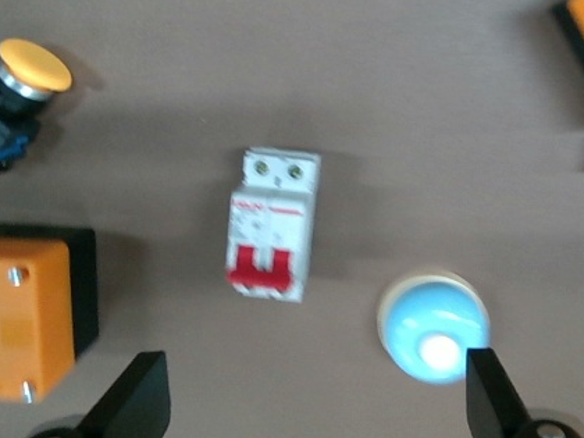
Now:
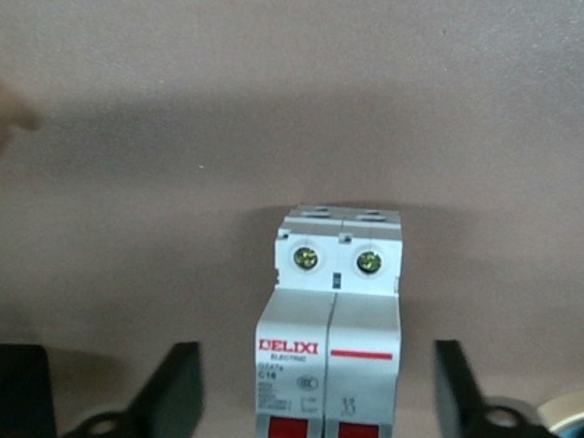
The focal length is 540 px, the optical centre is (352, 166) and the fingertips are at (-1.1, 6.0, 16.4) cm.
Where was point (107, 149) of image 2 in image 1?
[146, 105]
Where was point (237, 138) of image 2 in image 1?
[226, 104]
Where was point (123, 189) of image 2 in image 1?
[153, 132]
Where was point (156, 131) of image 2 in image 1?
[176, 97]
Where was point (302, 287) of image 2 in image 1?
[258, 183]
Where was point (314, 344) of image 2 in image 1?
[261, 204]
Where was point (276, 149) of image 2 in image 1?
[248, 114]
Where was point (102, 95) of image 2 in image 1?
[144, 72]
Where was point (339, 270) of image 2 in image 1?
[279, 175]
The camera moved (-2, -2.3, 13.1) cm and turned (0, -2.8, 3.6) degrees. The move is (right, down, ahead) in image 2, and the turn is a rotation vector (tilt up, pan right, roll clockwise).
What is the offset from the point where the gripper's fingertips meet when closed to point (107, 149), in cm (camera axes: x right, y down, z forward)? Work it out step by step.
Match in image 1: (146, 105)
Lens distortion: small
With the camera's turn undone = (146, 105) rotated by (0, 2.8, -3.6) degrees = (172, 118)
Shift in x = 172 − 107 = 65 px
Pixels from centre = 172 − 352 = -180 px
Depth = (focal length × move right − pixels from centre × move ahead) / shift = (540 × (-2) − (-180) × 13.1) / 65 = (-1080 − (-2358)) / 65 = 1278 / 65 = 19.7 cm
Right of the camera = (x − centre x) × depth / focal length = (107 − 352) × 19.7 / 540 = -8.9 cm
Down from the camera = (y − centre y) × depth / focal length = (149 − 166) × 19.7 / 540 = -0.6 cm
From the fingertips = (right, down, depth) − fingertips = (-8.9, -0.6, 19.7) − (-1.1, 6.0, 16.4) = (-7.8, -6.6, 3.3) cm
Would the fingertips close on that exact spot? no
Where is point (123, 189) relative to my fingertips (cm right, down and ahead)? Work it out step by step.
Match in image 1: (153, 132)
Lens distortion: small
With the camera's turn undone = (153, 132) rotated by (0, 2.8, -3.6) degrees = (181, 144)
Shift in x = 181 − 123 = 58 px
Pixels from centre = 181 − 352 = -171 px
Depth = (focal length × move right − pixels from centre × move ahead) / shift = (540 × (-2) − (-171) × 13.1) / 58 = (-1080 − (-2240.1)) / 58 = 1160.1 / 58 = 20.0 cm
Right of the camera = (x − centre x) × depth / focal length = (123 − 352) × 20.0 / 540 = -8.5 cm
Down from the camera = (y − centre y) × depth / focal length = (189 − 166) × 20.0 / 540 = 0.9 cm
From the fingertips = (right, down, depth) − fingertips = (-8.5, 0.9, 20.0) − (-1.1, 6.0, 16.4) = (-7.4, -5.1, 3.6) cm
Would the fingertips close on that exact spot? no
